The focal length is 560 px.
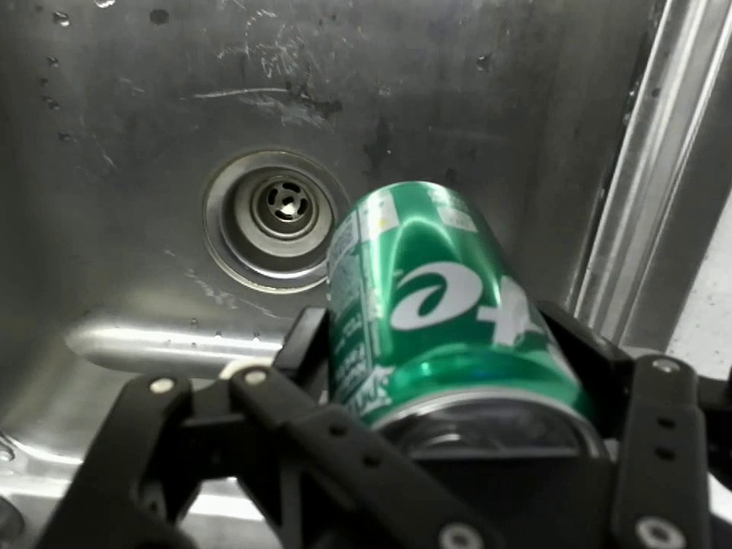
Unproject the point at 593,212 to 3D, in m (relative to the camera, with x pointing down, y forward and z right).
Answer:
(-0.031, 0.293, 0.114)

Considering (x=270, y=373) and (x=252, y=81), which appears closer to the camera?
(x=270, y=373)

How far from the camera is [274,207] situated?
1.444 ft

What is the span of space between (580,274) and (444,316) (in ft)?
0.650

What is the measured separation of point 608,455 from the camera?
9.2 centimetres

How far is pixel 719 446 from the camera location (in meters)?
0.121

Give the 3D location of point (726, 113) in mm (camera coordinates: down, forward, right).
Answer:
(-68, 251, 152)

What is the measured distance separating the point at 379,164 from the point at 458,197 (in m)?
0.228

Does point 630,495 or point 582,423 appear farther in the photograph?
point 582,423

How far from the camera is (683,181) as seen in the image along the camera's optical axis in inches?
10.39

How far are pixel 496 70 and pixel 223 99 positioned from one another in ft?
0.597

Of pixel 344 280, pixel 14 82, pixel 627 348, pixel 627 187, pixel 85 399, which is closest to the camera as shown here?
pixel 344 280

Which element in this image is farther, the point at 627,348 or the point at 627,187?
the point at 627,348

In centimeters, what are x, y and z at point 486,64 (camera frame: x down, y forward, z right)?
(-13.4, 36.4, 7.6)

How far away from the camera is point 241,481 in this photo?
11.9 cm

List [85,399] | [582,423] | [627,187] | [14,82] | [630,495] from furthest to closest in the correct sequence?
[85,399]
[14,82]
[627,187]
[582,423]
[630,495]

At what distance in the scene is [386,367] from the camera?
0.119 metres

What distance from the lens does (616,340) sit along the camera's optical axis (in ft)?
0.995

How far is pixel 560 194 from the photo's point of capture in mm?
339

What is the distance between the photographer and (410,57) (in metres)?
0.364

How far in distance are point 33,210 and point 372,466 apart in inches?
16.25

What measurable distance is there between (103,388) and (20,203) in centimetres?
15.3

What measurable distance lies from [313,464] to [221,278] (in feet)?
1.224
